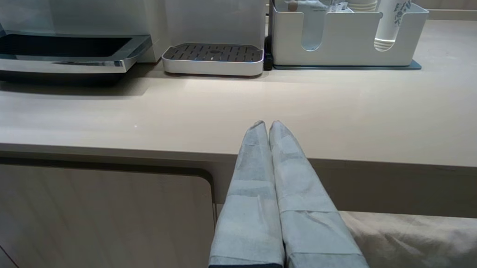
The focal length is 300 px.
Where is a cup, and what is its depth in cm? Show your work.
Pixel: (395, 2)
Opposite edges: (377, 10), (402, 16)
Size in pixels = sqrt((402 - 377)^2 + (16 - 10)^2) = 26 px
Physical size: about 4.5 cm
Depth = focal length * physical size / size in pixels = 300 * 4.5 / 26 = 51.9 cm
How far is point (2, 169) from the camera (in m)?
0.420
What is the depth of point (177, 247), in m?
0.497
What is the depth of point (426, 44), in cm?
70.3
